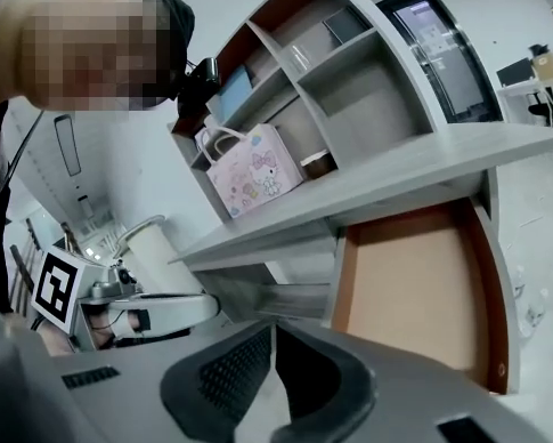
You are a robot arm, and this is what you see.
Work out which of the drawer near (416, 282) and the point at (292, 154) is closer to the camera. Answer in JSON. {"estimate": "drawer near (416, 282)"}
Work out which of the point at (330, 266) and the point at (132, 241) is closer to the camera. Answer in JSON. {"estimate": "point at (330, 266)"}
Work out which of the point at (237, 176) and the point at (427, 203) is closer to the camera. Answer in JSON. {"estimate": "point at (427, 203)"}
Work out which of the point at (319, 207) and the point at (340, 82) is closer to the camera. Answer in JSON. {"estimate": "point at (319, 207)"}
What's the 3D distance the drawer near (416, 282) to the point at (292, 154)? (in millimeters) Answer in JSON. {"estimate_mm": 578}
